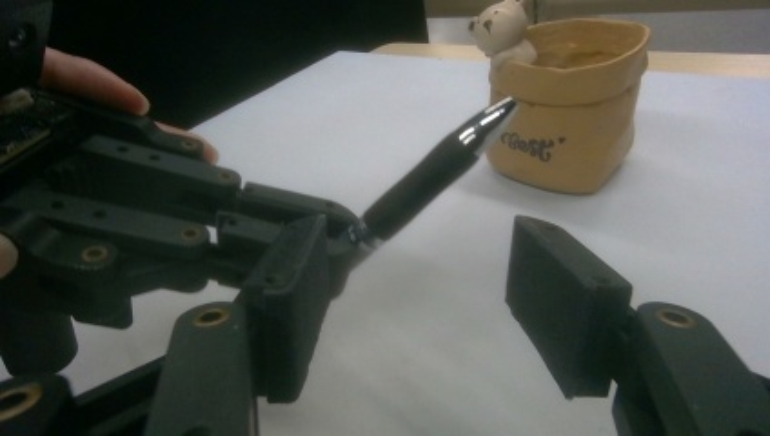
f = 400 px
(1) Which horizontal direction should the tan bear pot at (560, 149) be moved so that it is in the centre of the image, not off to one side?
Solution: left
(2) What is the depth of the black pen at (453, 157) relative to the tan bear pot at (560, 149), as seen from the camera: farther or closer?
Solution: closer
